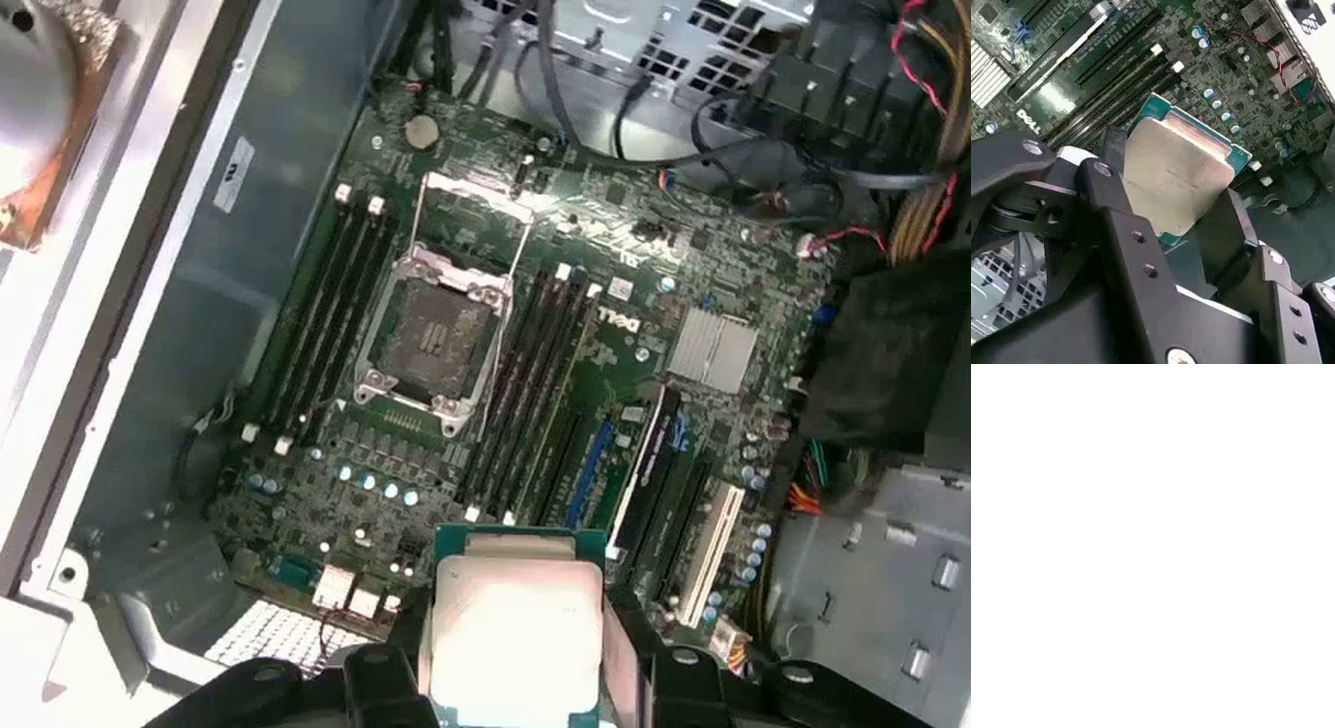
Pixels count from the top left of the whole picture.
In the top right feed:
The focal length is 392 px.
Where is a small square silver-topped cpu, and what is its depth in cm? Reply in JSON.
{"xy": [1175, 174], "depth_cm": 14.6}
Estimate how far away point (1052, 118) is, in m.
0.353
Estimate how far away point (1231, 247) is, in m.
0.131
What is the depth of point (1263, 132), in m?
0.352
